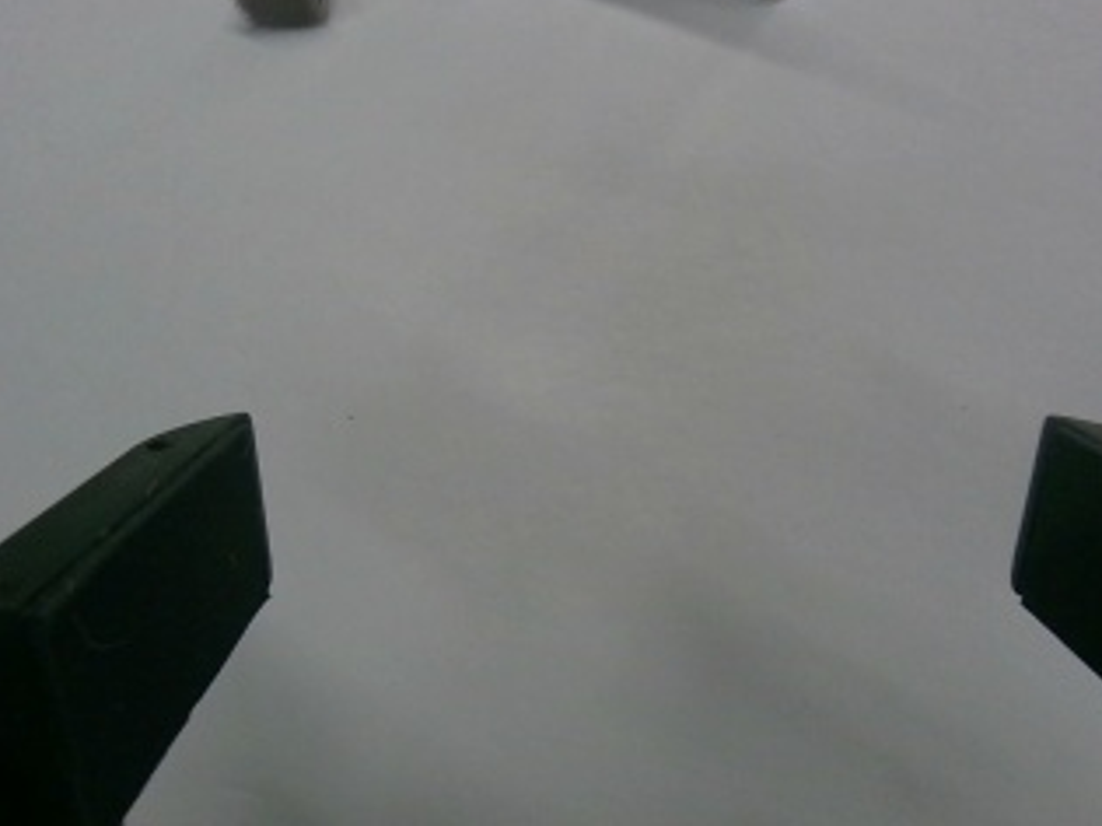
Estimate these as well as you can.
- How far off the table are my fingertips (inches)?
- The drop is 2.1 inches.
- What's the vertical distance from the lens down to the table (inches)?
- The camera is at 6.2 inches.
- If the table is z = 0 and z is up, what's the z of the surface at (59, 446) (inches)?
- It's 0.0 inches up.
